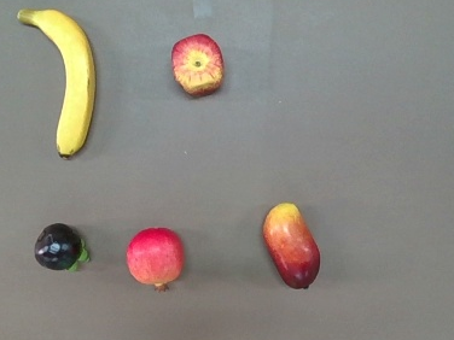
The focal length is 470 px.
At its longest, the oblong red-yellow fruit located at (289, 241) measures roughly 0.12 metres.
